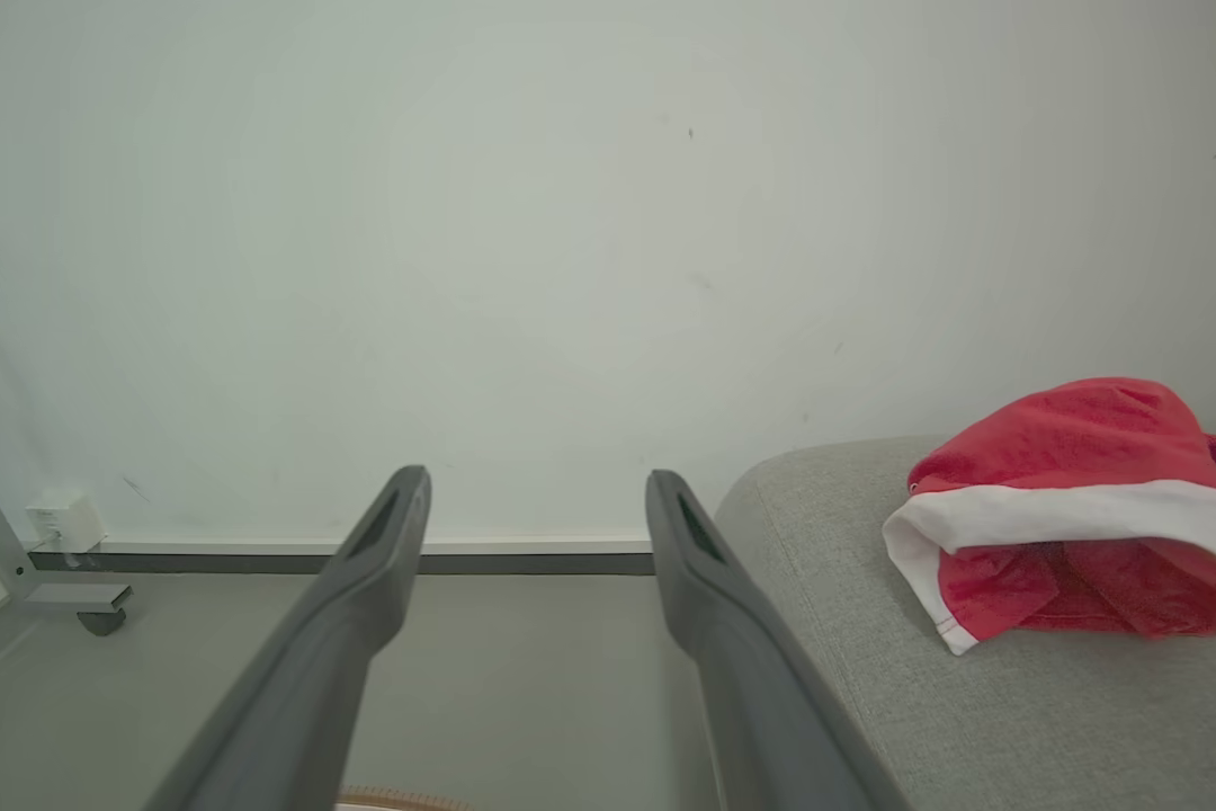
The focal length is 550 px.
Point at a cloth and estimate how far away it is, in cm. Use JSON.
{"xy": [1069, 527], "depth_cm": 22.0}
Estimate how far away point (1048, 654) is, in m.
0.248
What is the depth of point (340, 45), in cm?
57.6
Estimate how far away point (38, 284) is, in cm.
74.3
